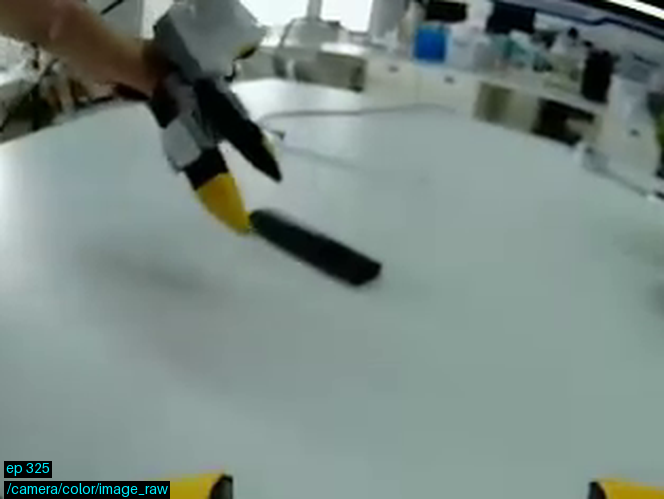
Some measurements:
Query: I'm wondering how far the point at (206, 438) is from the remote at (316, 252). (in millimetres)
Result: 204
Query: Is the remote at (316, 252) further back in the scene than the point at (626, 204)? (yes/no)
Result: no
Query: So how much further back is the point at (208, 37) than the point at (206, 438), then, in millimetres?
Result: 75
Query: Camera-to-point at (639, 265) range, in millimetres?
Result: 448
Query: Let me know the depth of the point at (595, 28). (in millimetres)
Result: 3922
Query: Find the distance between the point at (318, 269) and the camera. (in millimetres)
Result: 389
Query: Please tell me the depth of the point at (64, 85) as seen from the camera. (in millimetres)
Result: 1812
